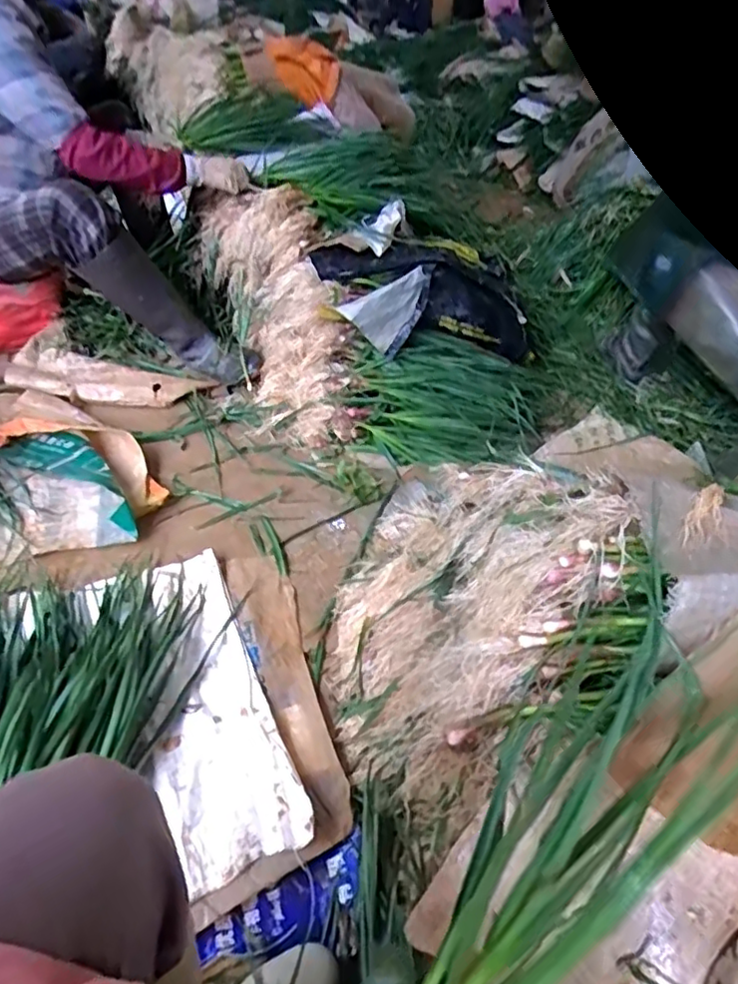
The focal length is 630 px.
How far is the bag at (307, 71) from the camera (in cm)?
160.3
